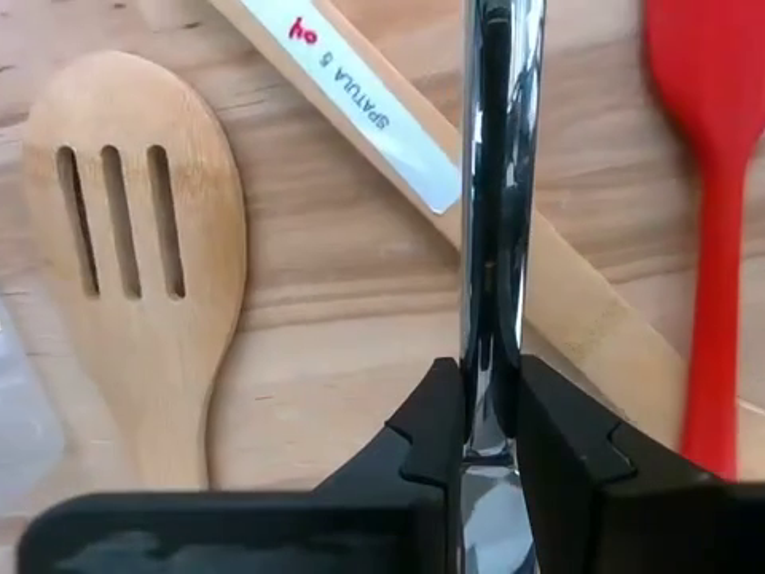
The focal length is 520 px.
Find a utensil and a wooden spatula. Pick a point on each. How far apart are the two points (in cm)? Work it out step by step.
Utensil: at (580, 313), depth: about 13.8 cm
Wooden spatula: at (134, 190), depth: about 13.6 cm
Gap across the image: about 12.3 cm
Depth gap = 13.8 - 13.6 = 0.2 cm
Straight-line distance = sqrt(gap across the image^2 + depth gap^2) = sqrt(12.3^2 + 0.2^2) = 12.3 cm
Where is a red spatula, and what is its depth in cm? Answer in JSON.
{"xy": [729, 47], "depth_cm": 11.8}
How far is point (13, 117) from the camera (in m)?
0.140
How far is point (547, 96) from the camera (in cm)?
13.1
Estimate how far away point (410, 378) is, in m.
0.155
